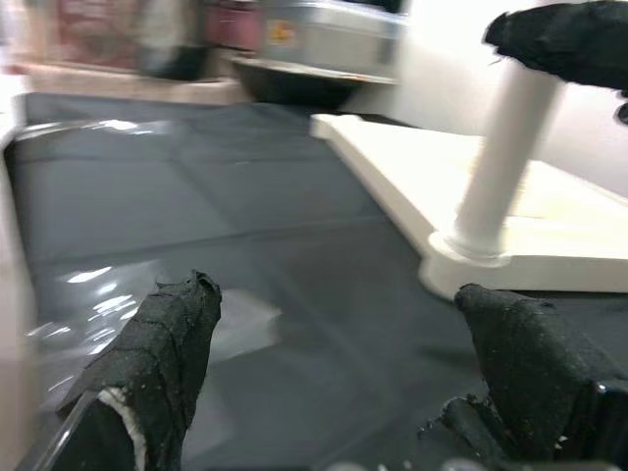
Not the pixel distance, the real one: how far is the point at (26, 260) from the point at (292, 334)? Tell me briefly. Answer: Between the point at (26, 260) and the point at (292, 334), the distance is 7.5 in.
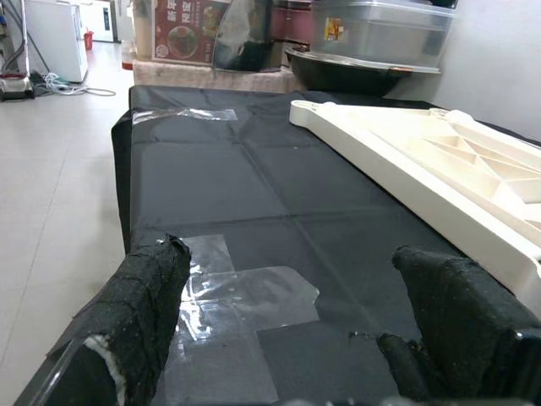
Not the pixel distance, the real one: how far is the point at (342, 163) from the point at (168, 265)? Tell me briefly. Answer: Between the point at (342, 163) and the point at (168, 265), the distance is 17.3 in.
